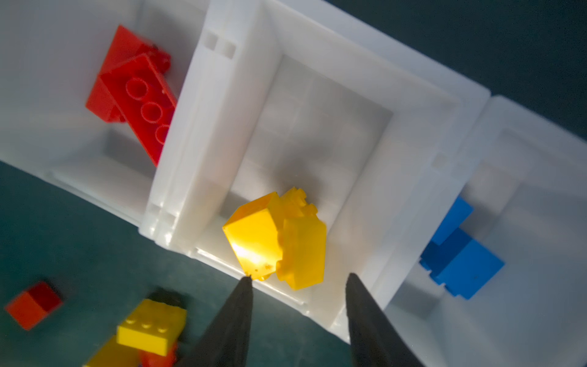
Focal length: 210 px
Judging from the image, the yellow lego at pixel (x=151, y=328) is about 2.0 inches long.
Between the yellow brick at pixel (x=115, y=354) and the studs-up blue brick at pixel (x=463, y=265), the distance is 13.7 inches.
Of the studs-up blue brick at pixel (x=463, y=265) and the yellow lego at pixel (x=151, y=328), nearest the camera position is the studs-up blue brick.
